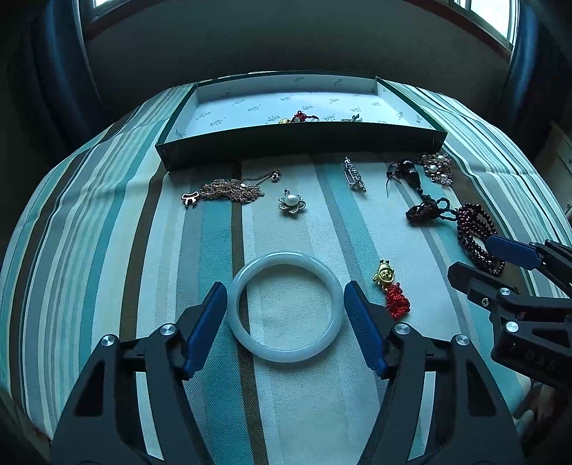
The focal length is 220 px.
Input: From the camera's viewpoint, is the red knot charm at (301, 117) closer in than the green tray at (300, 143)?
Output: No
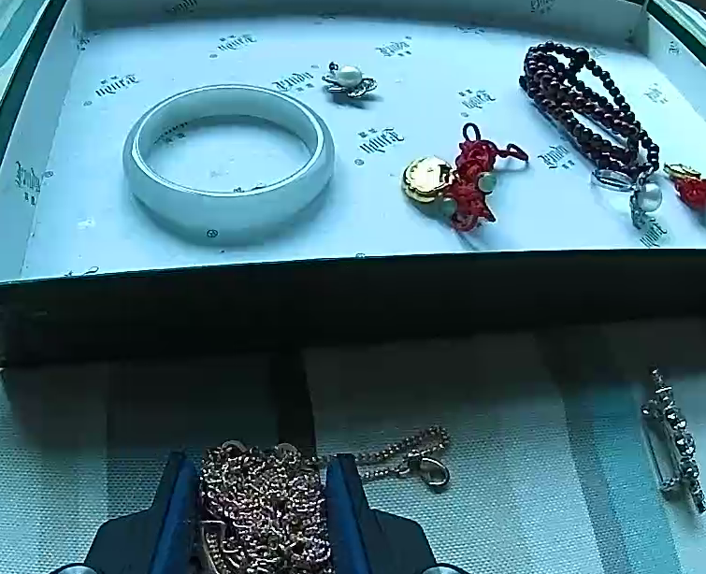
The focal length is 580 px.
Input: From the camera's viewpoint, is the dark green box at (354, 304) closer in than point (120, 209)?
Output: Yes
